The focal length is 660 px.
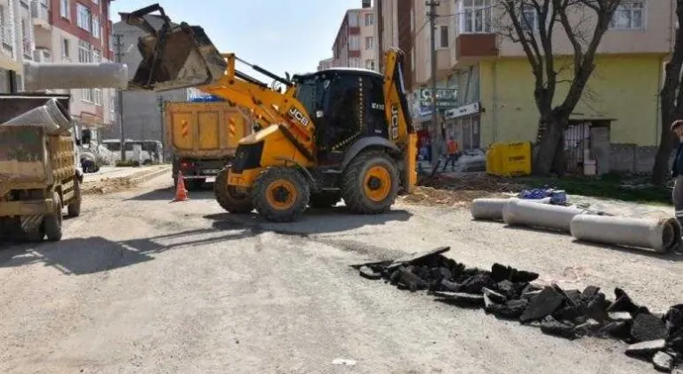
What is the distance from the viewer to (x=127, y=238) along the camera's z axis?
11.0 m

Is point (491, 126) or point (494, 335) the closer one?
point (494, 335)

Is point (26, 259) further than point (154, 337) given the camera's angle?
Yes

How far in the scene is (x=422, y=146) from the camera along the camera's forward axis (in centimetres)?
4006

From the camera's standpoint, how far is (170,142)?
69.0ft

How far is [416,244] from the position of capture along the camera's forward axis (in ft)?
32.7

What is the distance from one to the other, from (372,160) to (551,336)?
789 centimetres

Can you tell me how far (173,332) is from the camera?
5645 mm

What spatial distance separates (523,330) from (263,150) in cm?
781

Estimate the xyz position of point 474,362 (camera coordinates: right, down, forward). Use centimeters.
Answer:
(98, 130, 487)

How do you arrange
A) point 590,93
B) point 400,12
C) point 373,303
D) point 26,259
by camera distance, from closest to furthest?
point 373,303 → point 26,259 → point 590,93 → point 400,12

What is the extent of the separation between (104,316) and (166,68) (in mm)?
5975

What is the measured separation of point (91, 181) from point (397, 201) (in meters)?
15.6

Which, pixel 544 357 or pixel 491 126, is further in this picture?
pixel 491 126

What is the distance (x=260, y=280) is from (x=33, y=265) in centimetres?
336

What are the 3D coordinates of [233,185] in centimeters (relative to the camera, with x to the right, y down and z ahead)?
(-212, -3, 1296)

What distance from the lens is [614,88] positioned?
3441 centimetres

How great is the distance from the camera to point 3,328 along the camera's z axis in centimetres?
592

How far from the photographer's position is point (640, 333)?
524cm

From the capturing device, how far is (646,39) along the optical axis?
33344 mm

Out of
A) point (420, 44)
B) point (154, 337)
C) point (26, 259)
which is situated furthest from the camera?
point (420, 44)

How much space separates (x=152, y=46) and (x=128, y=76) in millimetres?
1770

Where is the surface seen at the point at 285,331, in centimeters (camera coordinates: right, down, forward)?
(-47, 123, 562)
